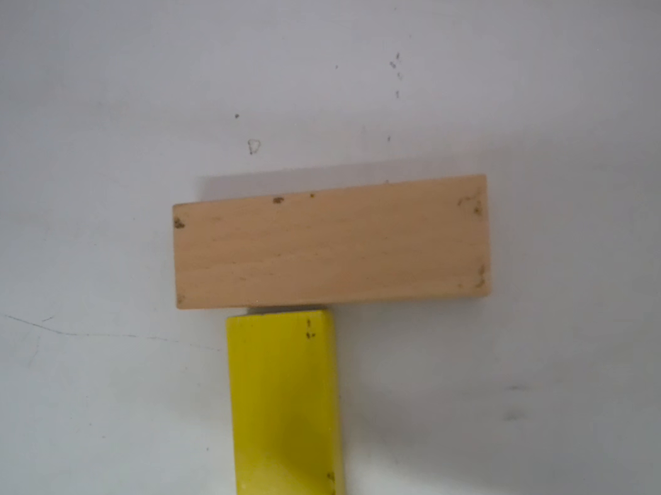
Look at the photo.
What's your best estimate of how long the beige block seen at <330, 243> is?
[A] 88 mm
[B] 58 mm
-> A
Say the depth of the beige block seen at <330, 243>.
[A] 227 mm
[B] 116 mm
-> B
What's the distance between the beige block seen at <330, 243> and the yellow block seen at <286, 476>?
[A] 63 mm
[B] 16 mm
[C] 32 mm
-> A
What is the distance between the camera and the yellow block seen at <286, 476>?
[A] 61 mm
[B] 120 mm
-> B
